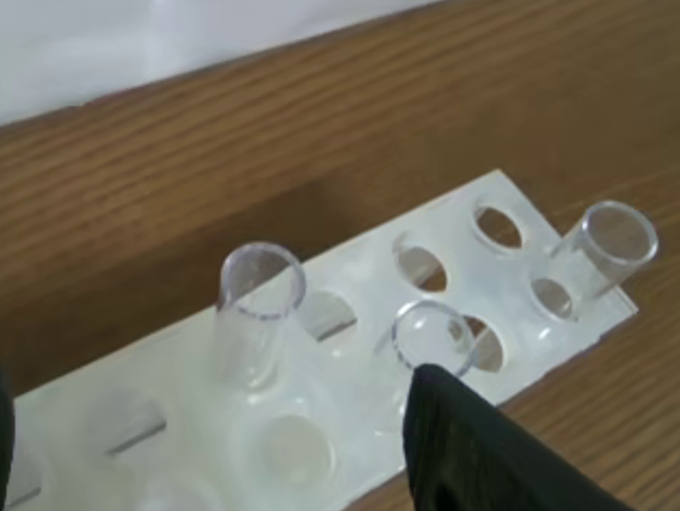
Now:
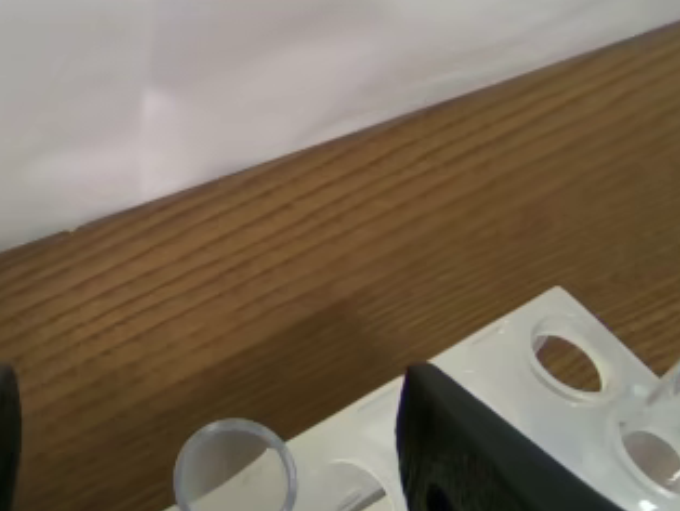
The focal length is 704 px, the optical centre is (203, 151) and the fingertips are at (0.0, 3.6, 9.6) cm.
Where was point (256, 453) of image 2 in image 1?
[281, 268]
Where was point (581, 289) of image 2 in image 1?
[517, 178]
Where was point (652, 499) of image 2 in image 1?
[548, 324]
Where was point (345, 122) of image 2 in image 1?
[329, 21]
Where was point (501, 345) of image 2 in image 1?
[450, 212]
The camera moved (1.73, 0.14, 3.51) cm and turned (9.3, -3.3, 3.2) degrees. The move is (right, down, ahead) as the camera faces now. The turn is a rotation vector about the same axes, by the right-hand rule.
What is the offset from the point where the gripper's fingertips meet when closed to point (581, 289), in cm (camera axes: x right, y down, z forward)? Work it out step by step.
Match in image 1: (517, 178)
Lens distortion: small, but the shift is too small to rely on once the turn is undone
Depth by eye: about 28.0 cm
Right of the camera: about 15.2 cm
Down from the camera: about 5.5 cm
From the fingertips = (right, down, depth) - fingertips = (15.2, 5.5, 28.0) - (0.0, 3.6, 9.6) = (15.2, 1.9, 18.4) cm
Between the fingers? no
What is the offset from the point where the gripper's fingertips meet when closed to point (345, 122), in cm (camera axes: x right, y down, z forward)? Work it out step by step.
Match in image 1: (329, 21)
Lens distortion: small
With the camera's turn undone = (329, 21) rotated by (-9.3, 3.3, -3.2) degrees = (365, 128)
Parallax in x = 365 - 345 = 20 px
Pixels from centre = 365 - 203 = 162 px
Depth = (focal length * move right - pixels from centre * move ahead) / parallax = (704 * 1.73 - 162 * 3.51) / 20 = (1217.92 - 568.62) / 20 = 649.3 / 20 = 32.5 cm
Right of the camera = (x - centre x) * depth / focal length = (345 - 203) * 32.5 / 704 = 6.6 cm
Down from the camera = (y - centre y) * depth / focal length = (122 - 151) * 32.5 / 704 = -1.3 cm
From the fingertips = (right, down, depth) - fingertips = (6.6, -1.3, 32.5) - (0.0, 3.6, 9.6) = (6.6, -4.9, 22.9) cm
Between the fingers? no
